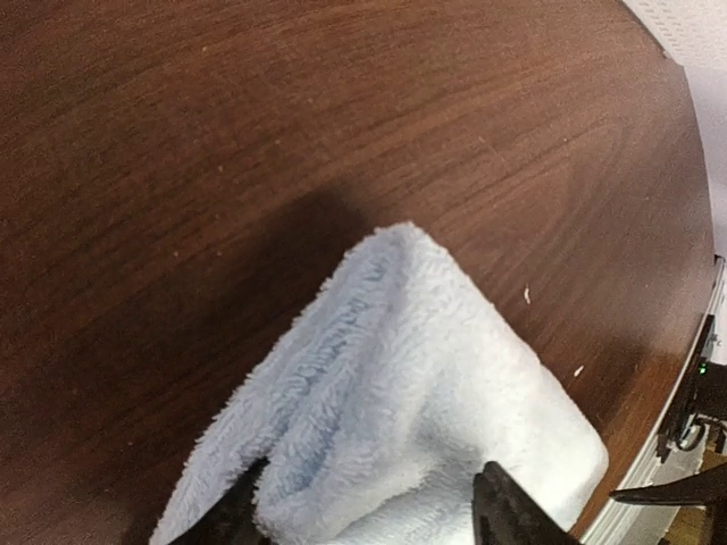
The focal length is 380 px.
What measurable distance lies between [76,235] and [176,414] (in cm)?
5.1

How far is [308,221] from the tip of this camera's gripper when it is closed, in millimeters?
72

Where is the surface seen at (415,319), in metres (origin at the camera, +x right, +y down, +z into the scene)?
(0.009, 0.007, 0.078)

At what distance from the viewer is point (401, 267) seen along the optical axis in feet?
0.268

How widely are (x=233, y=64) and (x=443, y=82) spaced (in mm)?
69

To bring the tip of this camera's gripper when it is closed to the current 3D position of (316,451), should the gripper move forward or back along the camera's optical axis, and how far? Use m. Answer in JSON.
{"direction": "back", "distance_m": 0.018}

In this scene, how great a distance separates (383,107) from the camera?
105mm

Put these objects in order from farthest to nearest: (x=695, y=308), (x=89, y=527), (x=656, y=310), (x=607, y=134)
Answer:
(x=695, y=308) → (x=656, y=310) → (x=607, y=134) → (x=89, y=527)

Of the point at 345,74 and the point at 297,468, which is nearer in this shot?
the point at 297,468

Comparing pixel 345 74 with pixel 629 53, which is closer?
pixel 345 74

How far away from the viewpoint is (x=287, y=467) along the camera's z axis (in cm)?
7.4

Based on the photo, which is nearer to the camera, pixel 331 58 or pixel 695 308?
pixel 331 58

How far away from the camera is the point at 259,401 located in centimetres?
8.5

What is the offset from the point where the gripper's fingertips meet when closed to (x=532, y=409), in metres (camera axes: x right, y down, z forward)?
(0.045, -0.017, 0.007)

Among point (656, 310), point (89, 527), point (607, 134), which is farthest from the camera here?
point (656, 310)

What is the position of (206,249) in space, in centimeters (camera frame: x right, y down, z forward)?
(-4.0, -0.8, 8.6)

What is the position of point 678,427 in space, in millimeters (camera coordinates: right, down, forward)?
(353, 166, 322)

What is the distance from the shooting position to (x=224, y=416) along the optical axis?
0.090m

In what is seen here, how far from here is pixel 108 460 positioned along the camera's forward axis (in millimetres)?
76

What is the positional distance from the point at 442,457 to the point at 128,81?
11.8cm

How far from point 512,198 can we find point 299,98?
8.7 centimetres

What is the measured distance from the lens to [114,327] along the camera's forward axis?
0.076m

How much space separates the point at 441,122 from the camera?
117mm

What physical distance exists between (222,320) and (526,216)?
0.384ft

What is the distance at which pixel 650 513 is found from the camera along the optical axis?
34.4cm

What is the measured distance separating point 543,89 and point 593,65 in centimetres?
6.5

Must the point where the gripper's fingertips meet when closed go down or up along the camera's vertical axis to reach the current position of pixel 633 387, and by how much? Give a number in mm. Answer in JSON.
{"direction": "down", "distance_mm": 24}
